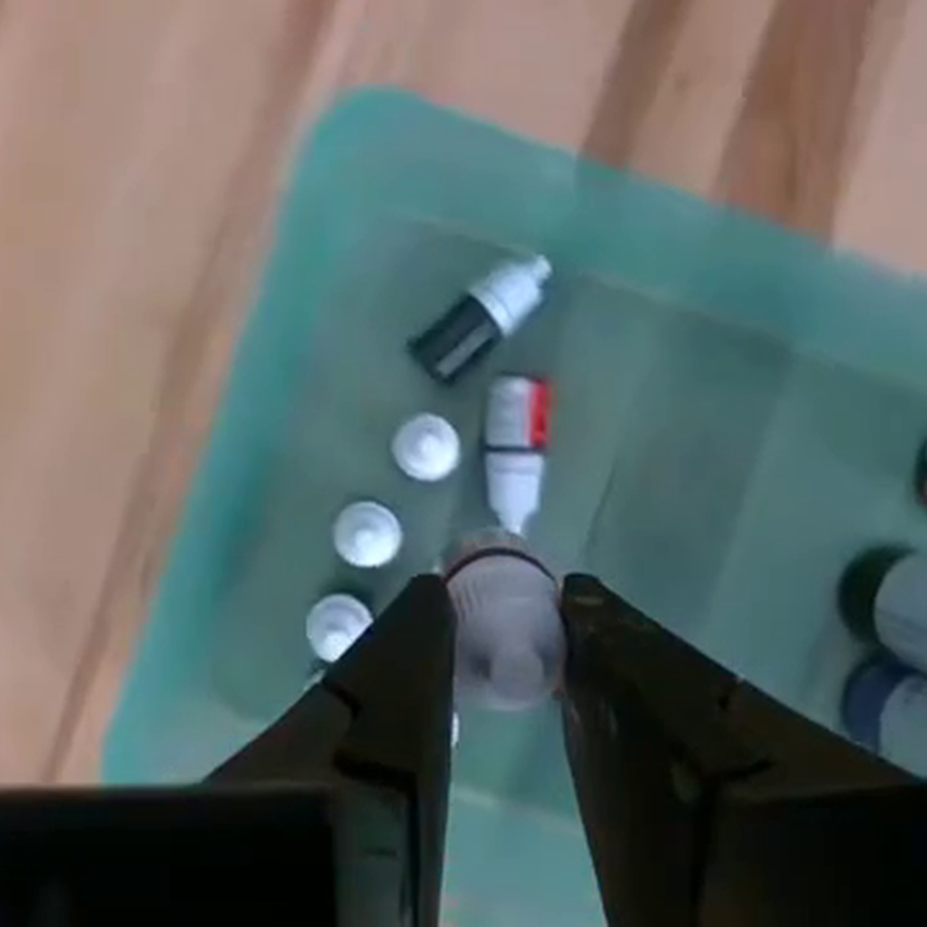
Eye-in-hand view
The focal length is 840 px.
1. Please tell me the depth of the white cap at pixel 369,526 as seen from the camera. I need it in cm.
About 22.4 centimetres.
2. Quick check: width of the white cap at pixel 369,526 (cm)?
About 1.8 centimetres.
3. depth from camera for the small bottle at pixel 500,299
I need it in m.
About 0.245 metres.
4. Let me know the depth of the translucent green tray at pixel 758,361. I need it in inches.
About 10.6 inches.
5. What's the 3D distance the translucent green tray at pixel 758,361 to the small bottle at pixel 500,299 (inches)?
About 3.5 inches.
